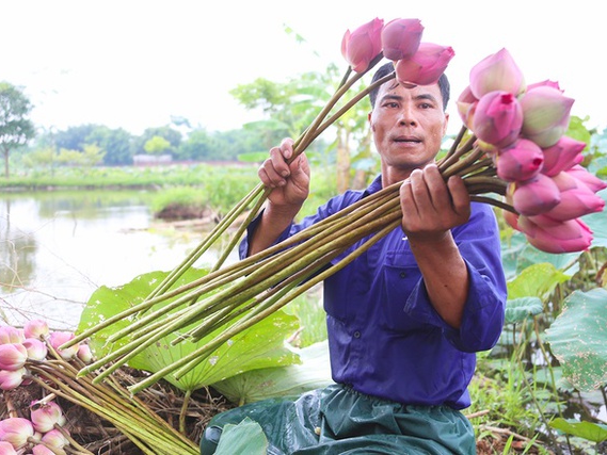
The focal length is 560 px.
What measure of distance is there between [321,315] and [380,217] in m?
2.41

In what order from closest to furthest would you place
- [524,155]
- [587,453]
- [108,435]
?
[524,155], [108,435], [587,453]

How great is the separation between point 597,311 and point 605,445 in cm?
76

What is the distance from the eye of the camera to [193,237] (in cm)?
758

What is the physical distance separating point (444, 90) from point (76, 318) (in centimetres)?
170

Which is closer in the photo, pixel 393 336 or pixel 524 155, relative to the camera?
pixel 524 155

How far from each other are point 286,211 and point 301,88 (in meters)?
6.74

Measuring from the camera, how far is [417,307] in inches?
37.1

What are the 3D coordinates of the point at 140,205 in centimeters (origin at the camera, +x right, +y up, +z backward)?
(-383, 53, -1320)

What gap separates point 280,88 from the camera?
15.3 meters

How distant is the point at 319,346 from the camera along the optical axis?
1872mm

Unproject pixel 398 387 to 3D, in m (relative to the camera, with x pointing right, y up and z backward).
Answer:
(0.19, -0.32, -1.13)

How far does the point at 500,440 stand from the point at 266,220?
3.89ft

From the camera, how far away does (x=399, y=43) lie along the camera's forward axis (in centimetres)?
74

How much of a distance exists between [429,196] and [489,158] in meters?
0.09

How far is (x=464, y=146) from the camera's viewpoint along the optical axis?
0.66 metres

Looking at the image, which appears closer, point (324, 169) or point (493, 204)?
point (493, 204)

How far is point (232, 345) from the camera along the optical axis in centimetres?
132

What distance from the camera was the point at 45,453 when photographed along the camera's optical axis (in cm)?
115

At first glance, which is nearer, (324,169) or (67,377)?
(67,377)

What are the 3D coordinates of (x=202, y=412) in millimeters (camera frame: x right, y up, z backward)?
(-274, -501, -1519)

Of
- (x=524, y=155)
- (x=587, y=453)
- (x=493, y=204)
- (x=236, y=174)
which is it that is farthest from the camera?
(x=236, y=174)

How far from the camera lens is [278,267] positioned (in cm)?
77
